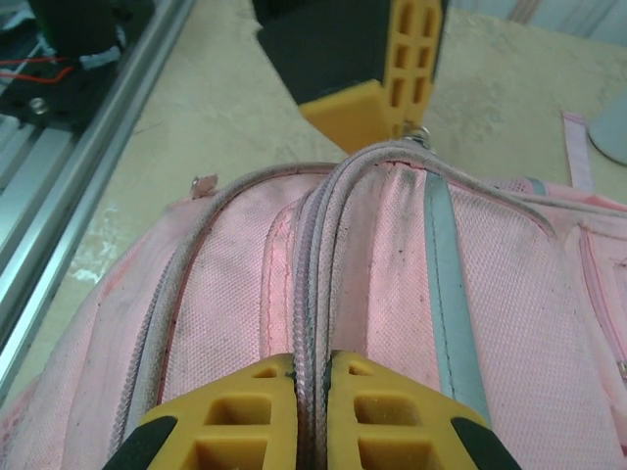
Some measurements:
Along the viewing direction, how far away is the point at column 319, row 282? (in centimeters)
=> approximately 9.2cm
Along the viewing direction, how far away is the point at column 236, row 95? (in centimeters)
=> approximately 37.8cm
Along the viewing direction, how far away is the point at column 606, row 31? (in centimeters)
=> approximately 54.9cm
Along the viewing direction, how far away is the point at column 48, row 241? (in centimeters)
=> approximately 27.4cm
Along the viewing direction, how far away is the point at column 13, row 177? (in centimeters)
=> approximately 29.2cm
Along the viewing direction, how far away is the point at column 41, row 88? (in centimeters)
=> approximately 32.2cm
